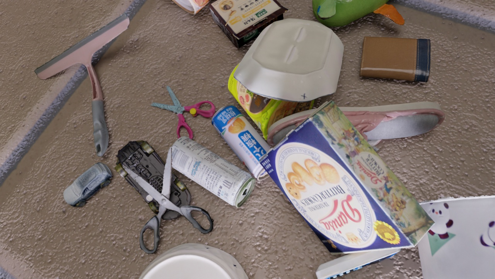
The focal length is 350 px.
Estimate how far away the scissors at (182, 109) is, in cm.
66.3
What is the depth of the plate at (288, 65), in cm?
58.9
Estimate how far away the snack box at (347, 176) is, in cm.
46.7
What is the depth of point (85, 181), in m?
0.61
